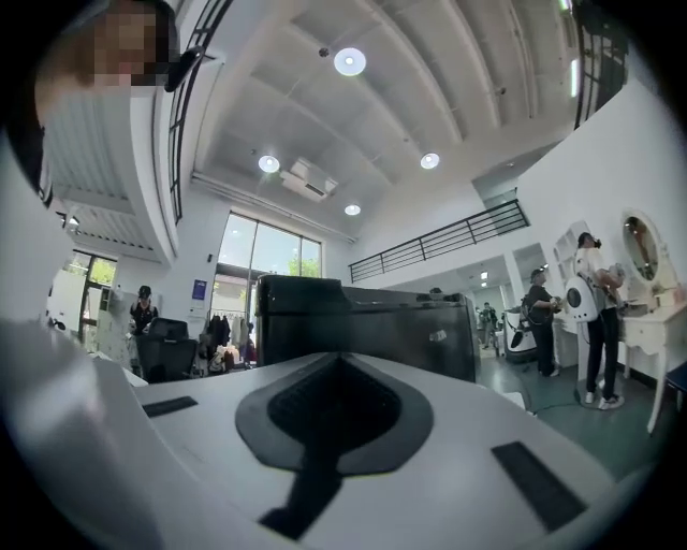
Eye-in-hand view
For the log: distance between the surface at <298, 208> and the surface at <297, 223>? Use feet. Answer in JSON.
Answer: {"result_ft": 1.8}
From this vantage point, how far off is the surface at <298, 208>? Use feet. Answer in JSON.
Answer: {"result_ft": 17.3}
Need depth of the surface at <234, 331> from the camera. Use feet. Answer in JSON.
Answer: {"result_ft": 10.8}
